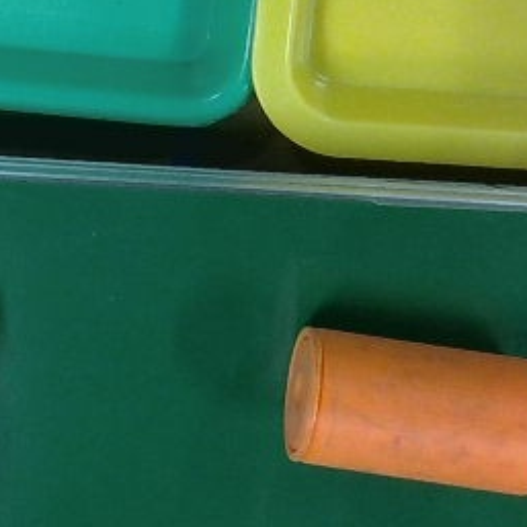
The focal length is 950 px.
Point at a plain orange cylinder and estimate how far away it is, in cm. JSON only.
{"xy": [378, 404], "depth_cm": 31.2}
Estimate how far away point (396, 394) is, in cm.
31.3
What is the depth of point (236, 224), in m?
0.326
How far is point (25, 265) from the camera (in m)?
0.332
